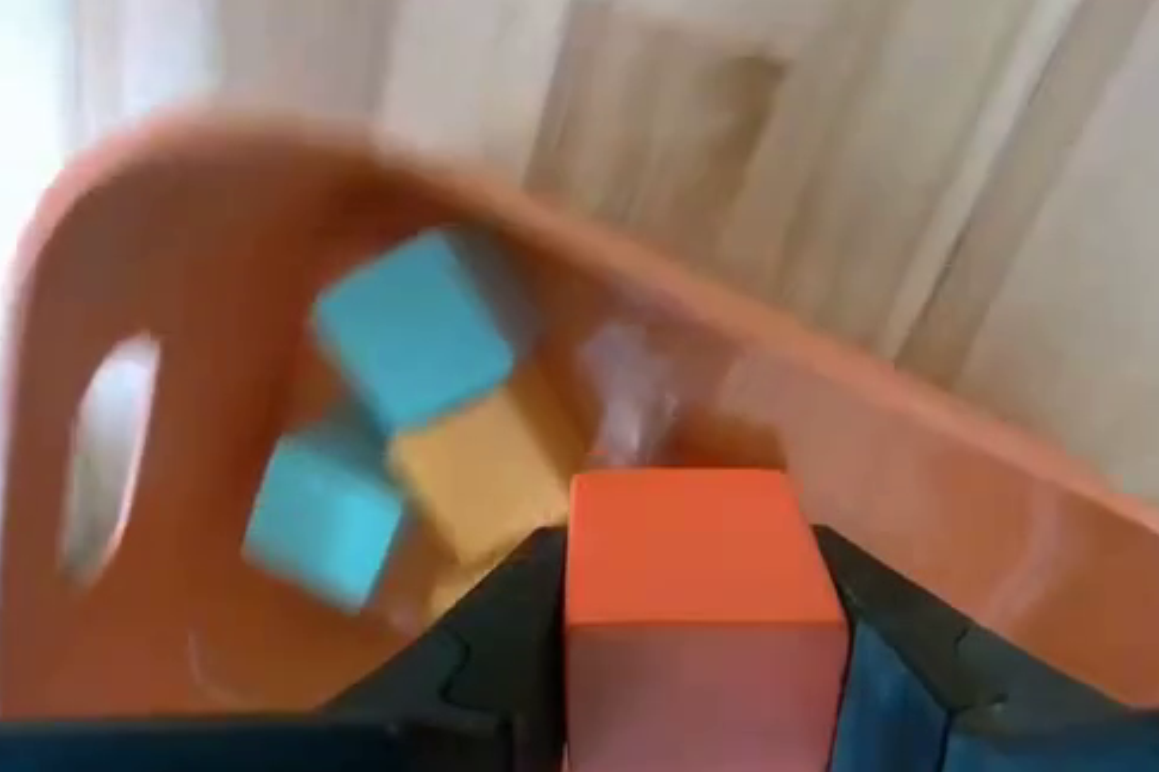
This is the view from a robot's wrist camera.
> If a grayscale depth render shows close things white and distant things black, which would be whiter, the orange block at (707, 625) or the teal block at (325, 523)?
the orange block
> If the arm was aimed at the orange block at (707, 625) but stopped at the teal block at (325, 523), on which side of its target did it miss, right or left?
left
> A tray lid slides in from the camera's right side. Which is hidden last: the orange block at (707, 625) or the teal block at (325, 523)?
the teal block
> Were both items moved onto the same ray from the camera without changing their distances, which would be the occluded one, the orange block at (707, 625) or the teal block at (325, 523)?
the teal block
